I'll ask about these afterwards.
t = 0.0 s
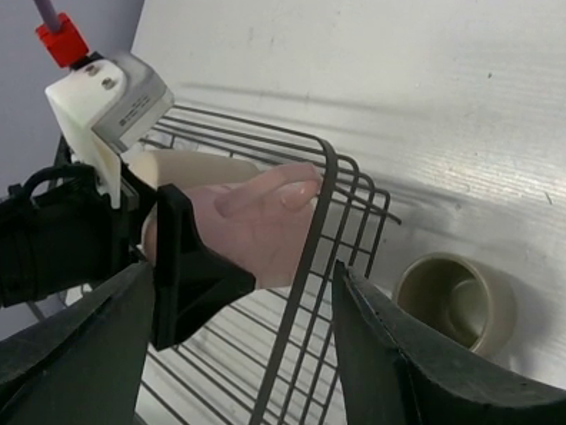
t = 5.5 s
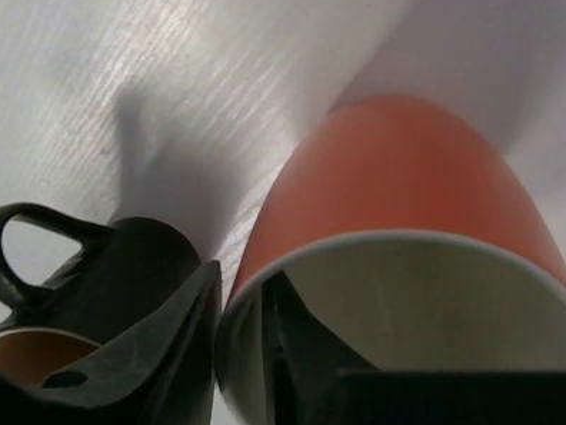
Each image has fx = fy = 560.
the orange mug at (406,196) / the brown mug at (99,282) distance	11.9 centimeters
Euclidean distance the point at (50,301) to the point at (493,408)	16.8 centimeters
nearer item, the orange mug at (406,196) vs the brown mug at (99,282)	the orange mug
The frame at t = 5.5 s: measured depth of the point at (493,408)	3.3 centimeters
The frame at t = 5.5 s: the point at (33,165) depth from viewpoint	22.6 centimeters
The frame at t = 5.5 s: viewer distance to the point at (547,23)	17.4 centimeters
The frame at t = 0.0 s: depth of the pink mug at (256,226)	38.0 centimeters
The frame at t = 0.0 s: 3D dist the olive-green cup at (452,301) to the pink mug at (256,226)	13.9 centimeters
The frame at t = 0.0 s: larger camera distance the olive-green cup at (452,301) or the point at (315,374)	the point at (315,374)
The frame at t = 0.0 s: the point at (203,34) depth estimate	65.5 centimeters
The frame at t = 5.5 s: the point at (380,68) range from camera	18.7 centimeters
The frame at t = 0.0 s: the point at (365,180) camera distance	45.4 centimeters
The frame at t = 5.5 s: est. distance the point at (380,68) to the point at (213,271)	9.3 centimeters
